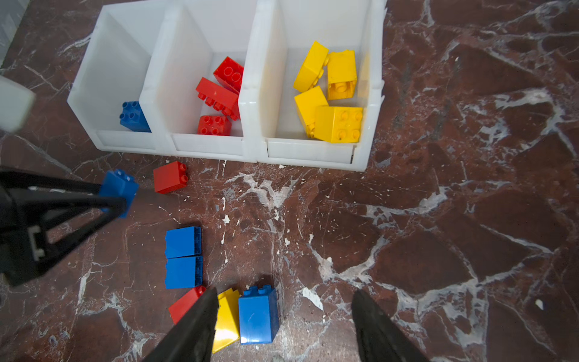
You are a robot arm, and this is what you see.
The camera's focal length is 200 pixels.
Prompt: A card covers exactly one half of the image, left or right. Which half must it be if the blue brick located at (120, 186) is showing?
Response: right

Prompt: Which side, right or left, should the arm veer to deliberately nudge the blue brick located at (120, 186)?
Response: left

